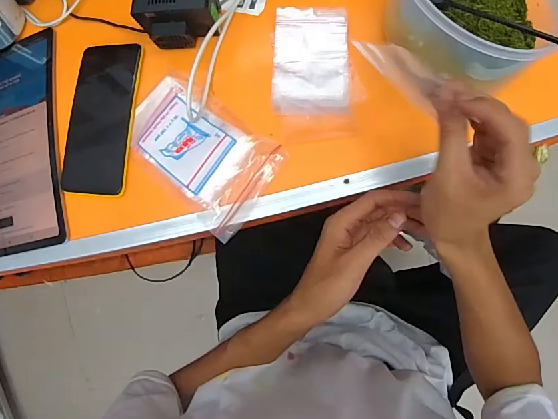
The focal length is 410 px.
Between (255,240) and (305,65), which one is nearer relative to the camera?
(305,65)

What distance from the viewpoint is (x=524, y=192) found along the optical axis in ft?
0.74

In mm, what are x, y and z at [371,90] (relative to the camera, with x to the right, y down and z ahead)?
(89, -114, 376)

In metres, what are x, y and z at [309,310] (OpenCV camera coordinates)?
(0.026, 0.089, 0.354)

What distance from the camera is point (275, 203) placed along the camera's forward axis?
373mm

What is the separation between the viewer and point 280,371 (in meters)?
0.43

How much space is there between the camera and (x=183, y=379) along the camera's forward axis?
0.40 meters

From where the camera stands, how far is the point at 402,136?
373 mm

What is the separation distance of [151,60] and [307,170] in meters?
0.20

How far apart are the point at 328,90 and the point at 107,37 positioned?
0.25 meters

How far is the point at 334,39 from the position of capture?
1.255 ft

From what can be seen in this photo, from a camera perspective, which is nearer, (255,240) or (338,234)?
(338,234)

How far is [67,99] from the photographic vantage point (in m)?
0.39

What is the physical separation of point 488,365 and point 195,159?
357mm

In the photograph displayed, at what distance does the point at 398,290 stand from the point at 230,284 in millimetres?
317

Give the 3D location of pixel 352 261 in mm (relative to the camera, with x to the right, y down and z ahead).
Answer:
(61, 44, 338)

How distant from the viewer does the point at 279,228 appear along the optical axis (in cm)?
59.3

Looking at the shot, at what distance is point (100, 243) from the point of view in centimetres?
38.5

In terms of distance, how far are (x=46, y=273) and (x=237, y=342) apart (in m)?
0.99

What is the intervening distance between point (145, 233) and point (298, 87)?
0.20 metres
